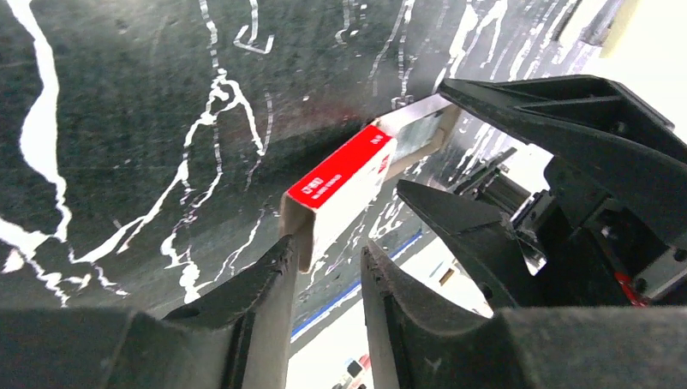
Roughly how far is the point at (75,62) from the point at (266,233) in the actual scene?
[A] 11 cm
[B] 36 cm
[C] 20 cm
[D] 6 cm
A
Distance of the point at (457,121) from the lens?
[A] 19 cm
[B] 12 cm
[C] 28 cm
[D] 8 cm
C
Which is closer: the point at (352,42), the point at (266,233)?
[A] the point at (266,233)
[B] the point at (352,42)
B
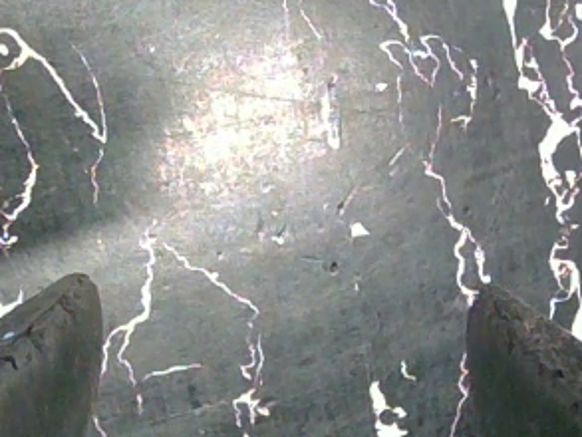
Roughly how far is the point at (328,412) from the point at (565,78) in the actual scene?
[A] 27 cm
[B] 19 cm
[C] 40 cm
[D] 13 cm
D
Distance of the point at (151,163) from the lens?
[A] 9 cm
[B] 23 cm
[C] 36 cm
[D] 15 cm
B
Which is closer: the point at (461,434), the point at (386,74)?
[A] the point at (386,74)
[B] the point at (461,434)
A
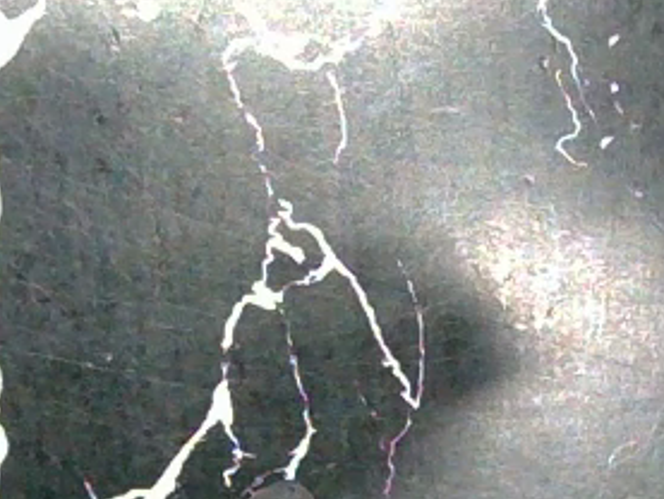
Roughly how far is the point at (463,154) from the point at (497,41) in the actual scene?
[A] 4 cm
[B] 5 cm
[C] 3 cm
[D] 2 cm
D
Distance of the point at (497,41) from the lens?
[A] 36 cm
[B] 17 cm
B
